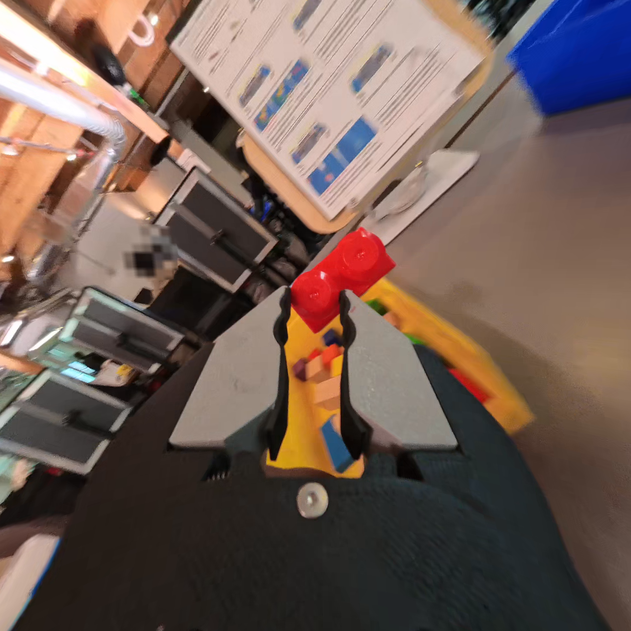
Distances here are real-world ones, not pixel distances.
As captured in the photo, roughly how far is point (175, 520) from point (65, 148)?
5.834 metres

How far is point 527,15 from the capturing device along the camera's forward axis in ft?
1.974

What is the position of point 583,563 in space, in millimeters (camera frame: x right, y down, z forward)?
(157, 145, 155)

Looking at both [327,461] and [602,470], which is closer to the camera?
[602,470]

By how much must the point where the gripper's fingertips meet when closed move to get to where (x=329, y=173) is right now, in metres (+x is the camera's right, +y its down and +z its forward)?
(0.023, -0.216, 0.276)

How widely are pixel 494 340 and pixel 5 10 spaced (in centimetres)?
373.6

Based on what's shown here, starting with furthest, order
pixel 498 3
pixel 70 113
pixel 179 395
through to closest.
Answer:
pixel 70 113
pixel 498 3
pixel 179 395

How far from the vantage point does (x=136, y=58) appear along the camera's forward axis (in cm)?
433.7

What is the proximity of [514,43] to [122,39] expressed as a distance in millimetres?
5252

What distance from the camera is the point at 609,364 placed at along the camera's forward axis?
0.193 metres

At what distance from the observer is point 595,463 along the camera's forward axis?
0.173 metres

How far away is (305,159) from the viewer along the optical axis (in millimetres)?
433

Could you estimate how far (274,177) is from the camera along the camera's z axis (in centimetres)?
44.9

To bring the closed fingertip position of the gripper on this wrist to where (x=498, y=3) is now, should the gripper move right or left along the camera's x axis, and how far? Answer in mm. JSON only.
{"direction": "right", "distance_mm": 487}

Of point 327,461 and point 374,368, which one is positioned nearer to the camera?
point 374,368

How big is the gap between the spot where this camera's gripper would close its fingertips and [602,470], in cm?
21.7

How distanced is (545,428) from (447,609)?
22.8 cm

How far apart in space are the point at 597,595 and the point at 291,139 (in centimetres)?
56.2

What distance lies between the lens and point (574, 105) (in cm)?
34.6

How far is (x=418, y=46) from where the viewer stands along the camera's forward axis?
37.3 cm

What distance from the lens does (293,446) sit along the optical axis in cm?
30.8

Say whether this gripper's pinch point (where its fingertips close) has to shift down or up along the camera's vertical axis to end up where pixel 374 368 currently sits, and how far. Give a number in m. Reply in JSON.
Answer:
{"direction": "down", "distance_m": 0.031}

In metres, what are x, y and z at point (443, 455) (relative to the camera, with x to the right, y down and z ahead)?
(0.030, 0.032, 0.061)

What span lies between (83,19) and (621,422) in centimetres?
575.5

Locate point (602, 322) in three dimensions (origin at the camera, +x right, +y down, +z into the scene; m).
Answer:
(0.227, 0.006, 0.209)

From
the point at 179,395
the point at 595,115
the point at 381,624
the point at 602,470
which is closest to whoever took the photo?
the point at 381,624
